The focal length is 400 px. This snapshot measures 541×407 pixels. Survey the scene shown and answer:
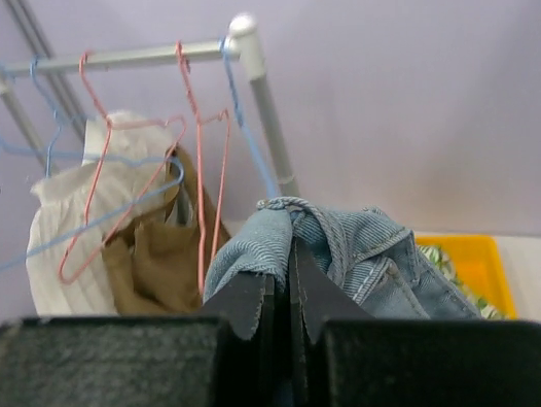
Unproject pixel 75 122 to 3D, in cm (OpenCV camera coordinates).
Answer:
(-49.3, -20.6, 102.9)

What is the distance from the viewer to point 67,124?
3.306ft

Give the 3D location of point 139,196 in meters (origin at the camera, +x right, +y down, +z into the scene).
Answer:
(-0.238, -0.013, 0.741)

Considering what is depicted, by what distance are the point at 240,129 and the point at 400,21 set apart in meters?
0.39

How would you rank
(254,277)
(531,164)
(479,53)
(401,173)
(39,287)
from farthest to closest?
(401,173), (531,164), (479,53), (39,287), (254,277)

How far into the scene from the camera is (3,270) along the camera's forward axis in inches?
35.12

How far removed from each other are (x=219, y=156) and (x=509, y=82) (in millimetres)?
607

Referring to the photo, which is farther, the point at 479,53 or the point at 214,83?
the point at 214,83

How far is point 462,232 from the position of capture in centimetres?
85.4

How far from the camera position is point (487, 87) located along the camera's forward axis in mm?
656

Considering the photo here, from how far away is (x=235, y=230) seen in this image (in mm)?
1045

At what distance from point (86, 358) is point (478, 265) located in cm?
84.4

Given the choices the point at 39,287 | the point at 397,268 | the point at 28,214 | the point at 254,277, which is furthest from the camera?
the point at 28,214

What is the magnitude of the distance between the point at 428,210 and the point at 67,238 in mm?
683

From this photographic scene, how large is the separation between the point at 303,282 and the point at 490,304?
28.03 inches

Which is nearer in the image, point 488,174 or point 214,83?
point 488,174

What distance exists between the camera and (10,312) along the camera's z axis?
917mm

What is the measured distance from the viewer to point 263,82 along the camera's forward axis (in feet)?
1.46

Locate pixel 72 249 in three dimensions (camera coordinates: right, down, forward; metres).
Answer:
(-0.287, 0.067, 0.595)

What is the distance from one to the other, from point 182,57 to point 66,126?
2.252 ft

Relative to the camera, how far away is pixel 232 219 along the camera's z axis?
1.07 meters

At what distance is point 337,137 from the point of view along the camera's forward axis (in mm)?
812

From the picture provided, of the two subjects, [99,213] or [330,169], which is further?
[330,169]
